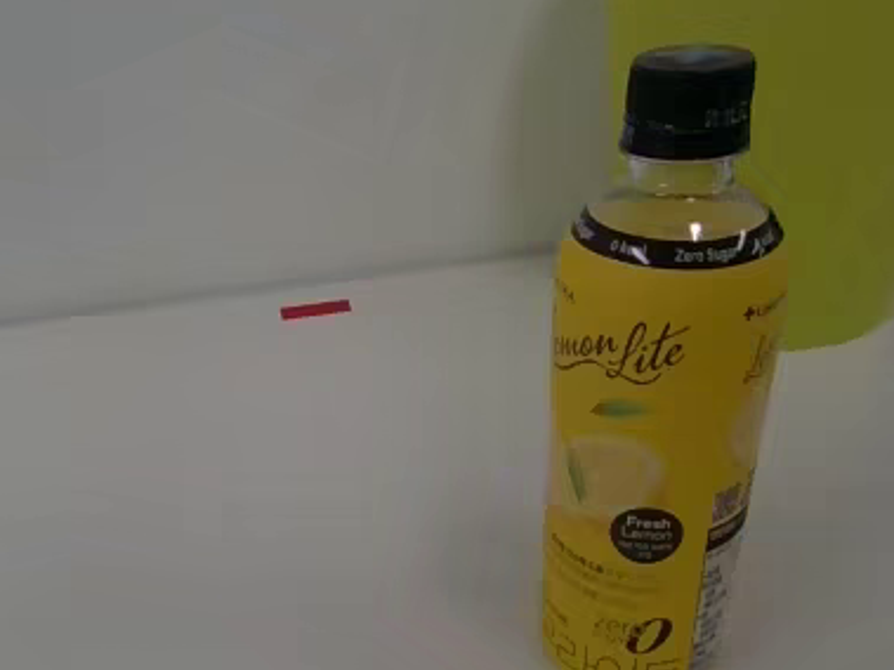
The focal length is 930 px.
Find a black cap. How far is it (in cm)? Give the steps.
Location: (666, 102)
Endpoints: (626, 102), (748, 102)
Apparent size = 748 - 626 = 122 px
Actual size ~ 2.9 cm
Depth = focal length * actual size / apparent size = 930 * 2.9 / 122 = 22.1 cm
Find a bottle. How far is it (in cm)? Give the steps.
Location: (671, 312)
Endpoints: (553, 366), (770, 378)
Apparent size = sqrt((770 - 553)**2 + (378 - 366)**2) = 217 px
Actual size ~ 5.9 cm
Depth = focal length * actual size / apparent size = 930 * 5.9 / 217 = 25.3 cm
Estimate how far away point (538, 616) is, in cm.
36.7
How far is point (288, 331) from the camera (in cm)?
60.2
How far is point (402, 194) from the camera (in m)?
0.61
